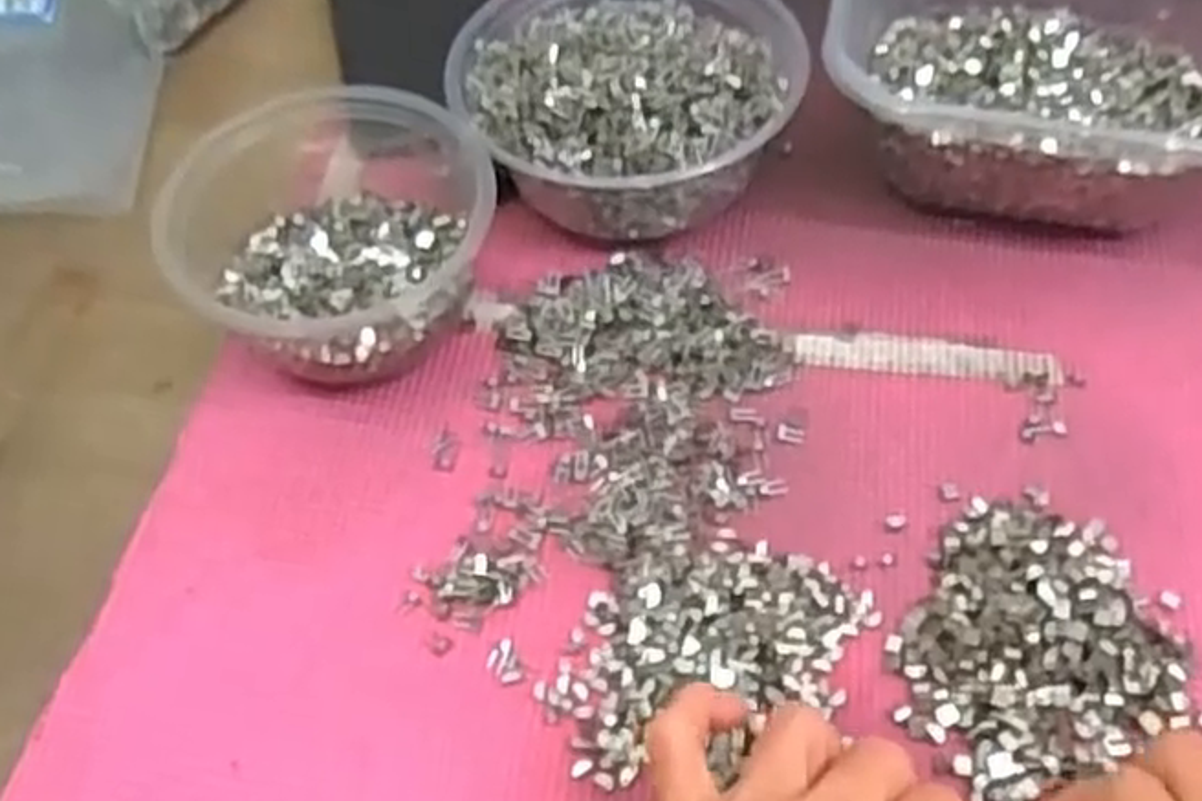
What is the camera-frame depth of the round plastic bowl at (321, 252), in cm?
47.6
